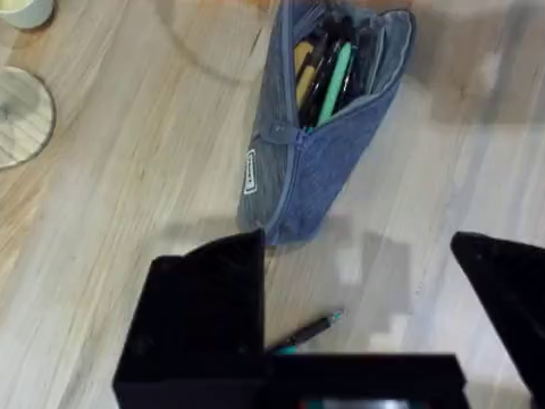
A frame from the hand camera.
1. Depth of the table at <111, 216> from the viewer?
about 39.4 centimeters
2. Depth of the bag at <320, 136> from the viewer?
about 32.5 centimeters
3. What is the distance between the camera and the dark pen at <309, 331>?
about 37.6 centimeters
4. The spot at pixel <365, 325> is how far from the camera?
about 38.4 centimeters
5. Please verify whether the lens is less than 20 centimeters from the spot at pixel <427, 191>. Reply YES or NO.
NO
